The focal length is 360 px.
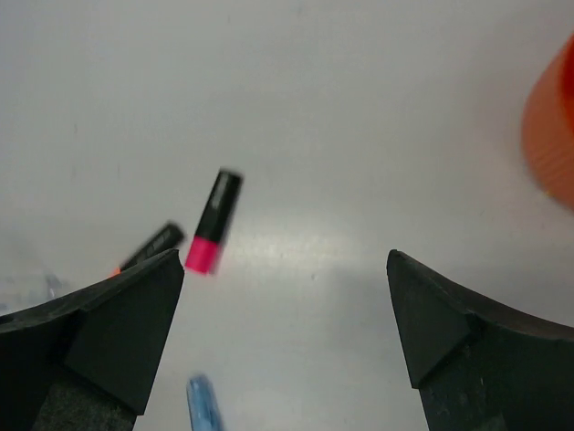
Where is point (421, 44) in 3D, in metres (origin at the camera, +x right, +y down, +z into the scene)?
(0.124, -0.158, 0.323)

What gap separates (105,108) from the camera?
417mm

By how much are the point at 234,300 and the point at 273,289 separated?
0.132 feet

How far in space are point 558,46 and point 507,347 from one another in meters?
0.340

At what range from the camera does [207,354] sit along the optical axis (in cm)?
34.7

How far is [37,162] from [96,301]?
43.7 centimetres

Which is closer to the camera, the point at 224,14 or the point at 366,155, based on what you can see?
the point at 366,155

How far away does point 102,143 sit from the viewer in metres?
0.413

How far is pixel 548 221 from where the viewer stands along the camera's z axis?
10.96 inches

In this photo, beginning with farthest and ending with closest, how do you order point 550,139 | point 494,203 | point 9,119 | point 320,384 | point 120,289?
point 9,119 → point 320,384 → point 494,203 → point 550,139 → point 120,289

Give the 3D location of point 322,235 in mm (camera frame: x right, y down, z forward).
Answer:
(33, 18, 329)

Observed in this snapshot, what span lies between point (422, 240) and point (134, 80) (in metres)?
0.356

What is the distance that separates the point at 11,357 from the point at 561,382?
3.53 inches

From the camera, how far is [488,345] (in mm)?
69

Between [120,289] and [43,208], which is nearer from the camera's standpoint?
[120,289]

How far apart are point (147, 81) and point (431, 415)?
16.50 inches

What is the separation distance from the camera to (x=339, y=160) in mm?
332

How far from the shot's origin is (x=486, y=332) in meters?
0.070

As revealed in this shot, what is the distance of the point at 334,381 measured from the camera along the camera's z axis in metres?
0.311

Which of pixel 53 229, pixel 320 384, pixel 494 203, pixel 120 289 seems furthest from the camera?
pixel 53 229

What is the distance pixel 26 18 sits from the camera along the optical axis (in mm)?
471

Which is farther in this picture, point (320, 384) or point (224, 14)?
point (224, 14)

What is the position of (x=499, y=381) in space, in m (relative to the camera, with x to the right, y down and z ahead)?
(0.040, 0.031, 0.065)
